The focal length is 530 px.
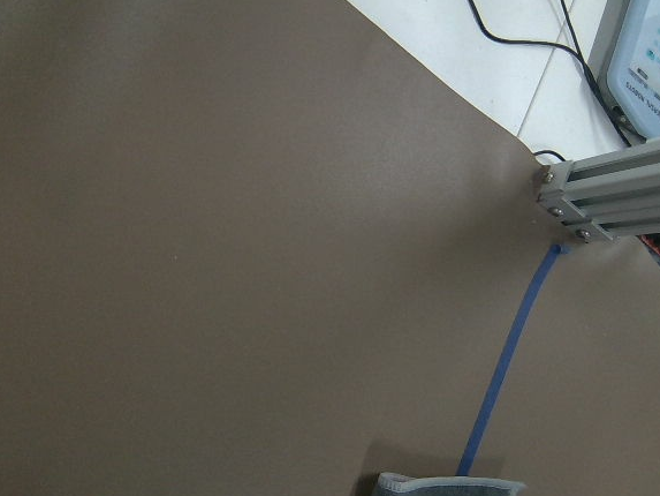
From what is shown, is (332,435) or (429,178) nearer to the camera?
(332,435)

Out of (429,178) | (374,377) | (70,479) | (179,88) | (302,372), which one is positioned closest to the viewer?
(70,479)

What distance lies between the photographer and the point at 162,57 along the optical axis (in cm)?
29.6

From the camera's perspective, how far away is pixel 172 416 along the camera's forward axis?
0.936ft

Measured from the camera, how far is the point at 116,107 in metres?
0.28

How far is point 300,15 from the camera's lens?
0.33 m

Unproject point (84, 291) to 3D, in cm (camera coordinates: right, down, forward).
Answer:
(-12.5, 2.2, 27.1)

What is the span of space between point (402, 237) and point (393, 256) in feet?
0.05

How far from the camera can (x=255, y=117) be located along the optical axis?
31.6cm

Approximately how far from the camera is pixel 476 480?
1.170 feet

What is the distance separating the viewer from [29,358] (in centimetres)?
25.8

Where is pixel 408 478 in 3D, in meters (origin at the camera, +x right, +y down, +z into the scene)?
(0.050, 0.147, 0.340)

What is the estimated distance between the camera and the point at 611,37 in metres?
0.61

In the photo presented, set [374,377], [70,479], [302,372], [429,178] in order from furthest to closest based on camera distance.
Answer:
[429,178] → [374,377] → [302,372] → [70,479]

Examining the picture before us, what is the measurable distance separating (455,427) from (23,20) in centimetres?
35.0

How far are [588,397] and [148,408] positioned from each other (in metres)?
0.33

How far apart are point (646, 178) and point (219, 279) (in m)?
0.26

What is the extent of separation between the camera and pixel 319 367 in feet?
1.06

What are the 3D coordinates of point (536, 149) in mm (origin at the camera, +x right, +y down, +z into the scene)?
(214, -102, 558)

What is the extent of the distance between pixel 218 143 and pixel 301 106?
0.192 feet

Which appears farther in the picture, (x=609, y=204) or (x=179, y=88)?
(x=609, y=204)

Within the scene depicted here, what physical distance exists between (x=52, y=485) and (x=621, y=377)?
41.4 cm

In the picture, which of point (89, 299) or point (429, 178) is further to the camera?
point (429, 178)
